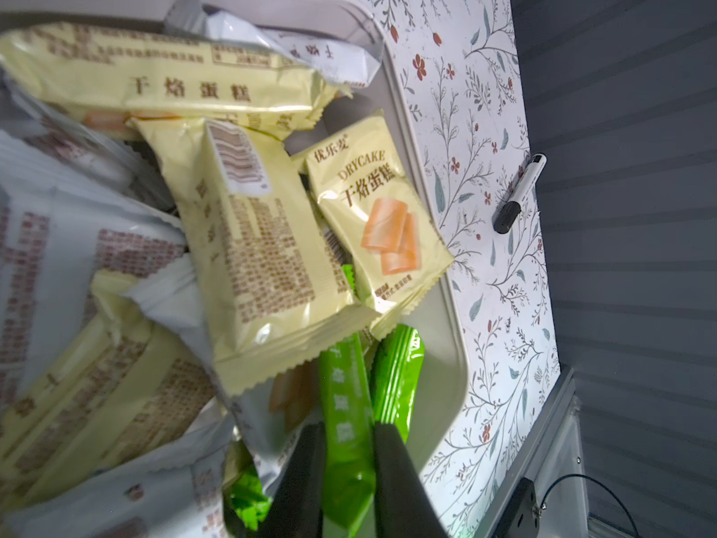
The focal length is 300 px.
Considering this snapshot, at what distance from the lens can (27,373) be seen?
0.243 ft

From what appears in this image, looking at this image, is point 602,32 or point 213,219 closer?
point 213,219

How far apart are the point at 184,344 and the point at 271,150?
0.06 metres

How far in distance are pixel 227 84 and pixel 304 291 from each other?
57 millimetres

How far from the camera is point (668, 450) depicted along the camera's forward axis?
437 millimetres

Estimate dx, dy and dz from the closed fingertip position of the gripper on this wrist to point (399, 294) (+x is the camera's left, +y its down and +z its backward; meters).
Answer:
(-0.022, -0.040, -0.038)

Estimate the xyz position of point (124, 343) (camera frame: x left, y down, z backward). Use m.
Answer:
(0.062, 0.019, -0.077)

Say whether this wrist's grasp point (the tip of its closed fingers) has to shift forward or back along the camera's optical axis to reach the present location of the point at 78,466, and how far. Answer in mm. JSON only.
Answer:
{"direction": "back", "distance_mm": 21}

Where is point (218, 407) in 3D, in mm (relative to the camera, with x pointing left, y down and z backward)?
(46, 43, -97)

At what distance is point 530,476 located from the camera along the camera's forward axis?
0.38 metres

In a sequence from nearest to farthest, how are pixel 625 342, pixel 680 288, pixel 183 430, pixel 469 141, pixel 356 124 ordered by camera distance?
pixel 183 430 < pixel 356 124 < pixel 469 141 < pixel 680 288 < pixel 625 342

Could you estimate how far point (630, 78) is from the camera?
0.36 m

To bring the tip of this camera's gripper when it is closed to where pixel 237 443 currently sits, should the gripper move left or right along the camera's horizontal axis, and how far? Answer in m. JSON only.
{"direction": "left", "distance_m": 0.037}

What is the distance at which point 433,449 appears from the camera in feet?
0.47

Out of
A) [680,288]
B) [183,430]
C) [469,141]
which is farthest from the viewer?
[680,288]

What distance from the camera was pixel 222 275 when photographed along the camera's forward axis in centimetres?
8.0

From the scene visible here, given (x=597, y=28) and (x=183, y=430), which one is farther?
(x=597, y=28)

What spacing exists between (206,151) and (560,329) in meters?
0.56

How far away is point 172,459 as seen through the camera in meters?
0.09

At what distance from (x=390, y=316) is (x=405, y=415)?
0.04 metres

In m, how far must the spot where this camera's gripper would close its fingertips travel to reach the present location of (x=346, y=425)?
0.01

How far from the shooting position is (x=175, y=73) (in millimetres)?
75

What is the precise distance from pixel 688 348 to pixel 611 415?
145 millimetres

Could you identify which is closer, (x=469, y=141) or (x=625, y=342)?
(x=469, y=141)

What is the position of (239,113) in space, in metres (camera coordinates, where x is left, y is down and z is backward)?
(0.034, -0.042, -0.084)

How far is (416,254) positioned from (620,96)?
1.338ft

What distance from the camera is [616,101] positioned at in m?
0.37
